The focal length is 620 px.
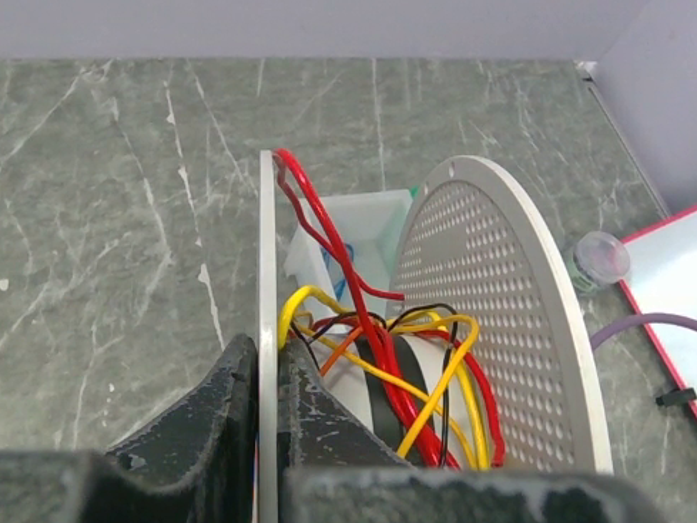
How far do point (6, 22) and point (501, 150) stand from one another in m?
0.583

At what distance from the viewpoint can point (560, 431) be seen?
13.1cm

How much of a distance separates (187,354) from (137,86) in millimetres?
319

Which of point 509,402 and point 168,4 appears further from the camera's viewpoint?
point 168,4

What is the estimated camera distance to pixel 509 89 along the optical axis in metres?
0.864

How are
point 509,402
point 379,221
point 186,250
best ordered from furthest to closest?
1. point 379,221
2. point 186,250
3. point 509,402

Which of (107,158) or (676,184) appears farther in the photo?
(676,184)

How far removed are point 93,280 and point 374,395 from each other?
444mm

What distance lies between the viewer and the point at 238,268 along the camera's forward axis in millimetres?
597

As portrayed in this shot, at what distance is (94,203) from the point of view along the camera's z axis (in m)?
0.584

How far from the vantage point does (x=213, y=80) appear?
70.8cm

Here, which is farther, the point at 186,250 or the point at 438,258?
the point at 186,250

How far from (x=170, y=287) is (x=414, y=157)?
0.336 meters

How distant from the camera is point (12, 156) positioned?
0.580 metres

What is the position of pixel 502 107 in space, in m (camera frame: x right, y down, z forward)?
(0.202, -0.204, 0.840)

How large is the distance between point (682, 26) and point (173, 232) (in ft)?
2.357

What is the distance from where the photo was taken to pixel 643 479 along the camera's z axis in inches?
24.51

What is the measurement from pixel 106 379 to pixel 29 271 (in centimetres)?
12.4

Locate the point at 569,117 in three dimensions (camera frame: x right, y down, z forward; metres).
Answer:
(0.301, -0.197, 0.874)

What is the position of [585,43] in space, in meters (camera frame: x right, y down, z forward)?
(0.340, -0.316, 0.925)

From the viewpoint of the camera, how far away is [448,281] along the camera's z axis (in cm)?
19.9

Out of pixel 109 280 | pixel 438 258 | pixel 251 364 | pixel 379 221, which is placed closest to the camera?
pixel 251 364

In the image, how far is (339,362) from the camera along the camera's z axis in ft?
0.578
